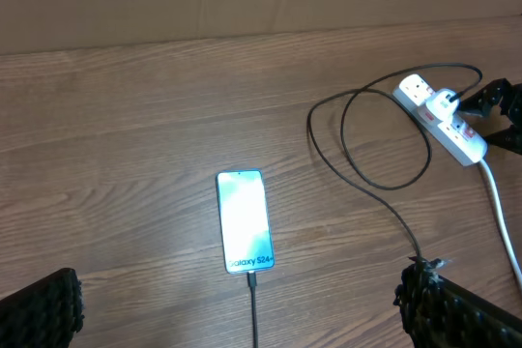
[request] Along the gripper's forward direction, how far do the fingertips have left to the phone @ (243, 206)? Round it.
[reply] About 0.36 meters
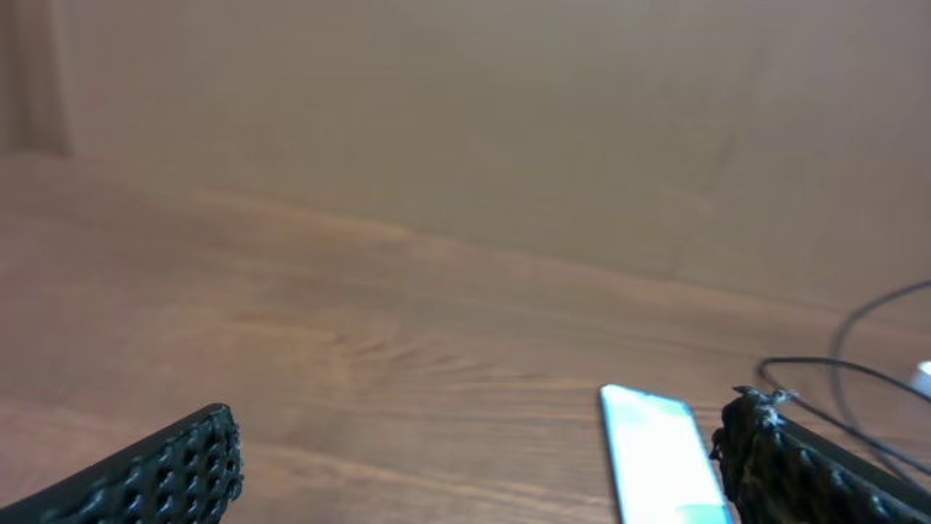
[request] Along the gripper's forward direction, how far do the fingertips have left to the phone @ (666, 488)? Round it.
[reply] About 0.15 meters
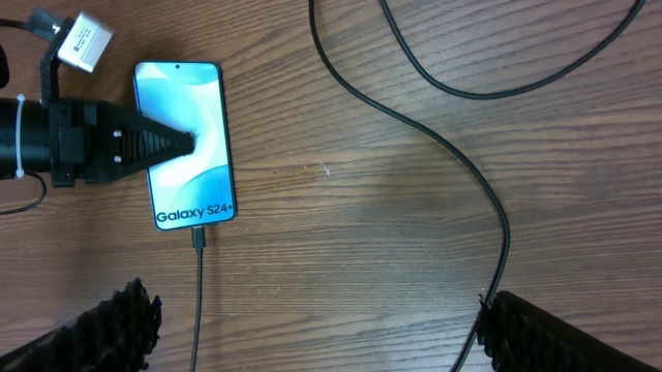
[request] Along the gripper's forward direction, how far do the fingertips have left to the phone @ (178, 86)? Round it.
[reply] About 0.26 meters
